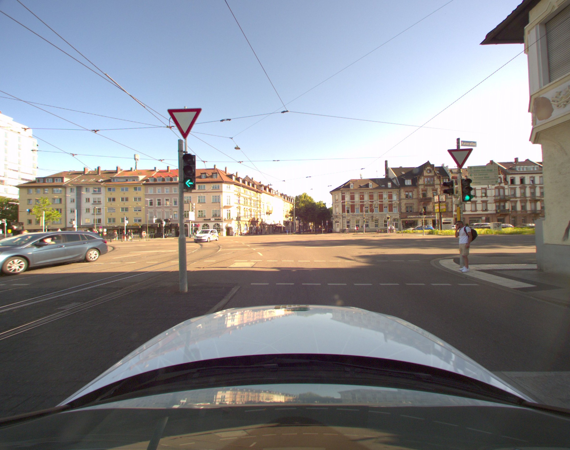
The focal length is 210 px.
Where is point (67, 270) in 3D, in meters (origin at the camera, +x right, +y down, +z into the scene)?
(-8.11, 1.70, 7.83)

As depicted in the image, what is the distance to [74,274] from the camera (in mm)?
7067

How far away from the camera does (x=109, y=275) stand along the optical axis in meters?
6.87

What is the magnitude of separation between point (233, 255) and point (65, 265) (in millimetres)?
6979

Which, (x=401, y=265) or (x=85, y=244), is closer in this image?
(x=401, y=265)

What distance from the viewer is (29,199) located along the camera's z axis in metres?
57.9

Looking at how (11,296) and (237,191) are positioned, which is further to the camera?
(237,191)

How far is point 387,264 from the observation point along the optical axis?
8.39 meters

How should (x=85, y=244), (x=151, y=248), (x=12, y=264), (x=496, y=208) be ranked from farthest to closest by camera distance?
(x=496, y=208)
(x=151, y=248)
(x=85, y=244)
(x=12, y=264)

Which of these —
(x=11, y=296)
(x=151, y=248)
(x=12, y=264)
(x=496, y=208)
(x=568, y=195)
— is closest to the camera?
(x=11, y=296)

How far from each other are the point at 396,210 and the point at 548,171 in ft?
180

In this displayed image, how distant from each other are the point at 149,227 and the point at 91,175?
24591 millimetres

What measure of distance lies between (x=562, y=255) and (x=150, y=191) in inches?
2726

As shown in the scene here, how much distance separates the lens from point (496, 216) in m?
55.3

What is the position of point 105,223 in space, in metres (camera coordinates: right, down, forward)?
(-49.32, -0.13, 57.14)

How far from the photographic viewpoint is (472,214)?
55.5m

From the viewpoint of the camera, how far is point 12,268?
24.0 ft

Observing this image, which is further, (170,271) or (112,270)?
(112,270)

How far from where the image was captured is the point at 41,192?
57614 mm

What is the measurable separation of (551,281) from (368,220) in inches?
2085

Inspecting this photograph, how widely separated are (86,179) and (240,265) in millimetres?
75671

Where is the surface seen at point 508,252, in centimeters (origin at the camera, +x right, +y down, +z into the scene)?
(1148, 150, 1116)

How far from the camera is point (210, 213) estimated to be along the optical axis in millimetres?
56769
